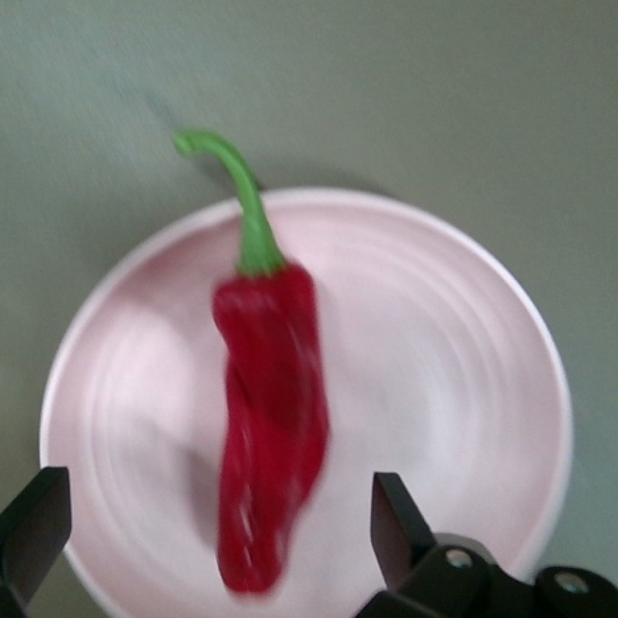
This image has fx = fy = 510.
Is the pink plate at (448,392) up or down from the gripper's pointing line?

Up

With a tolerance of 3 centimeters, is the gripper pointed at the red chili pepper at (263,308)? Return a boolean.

False

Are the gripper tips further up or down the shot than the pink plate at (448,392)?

Down

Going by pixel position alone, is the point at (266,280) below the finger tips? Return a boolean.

False

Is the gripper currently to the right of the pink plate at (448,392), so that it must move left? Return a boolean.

False

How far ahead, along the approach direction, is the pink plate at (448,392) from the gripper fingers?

~4.3 centimeters

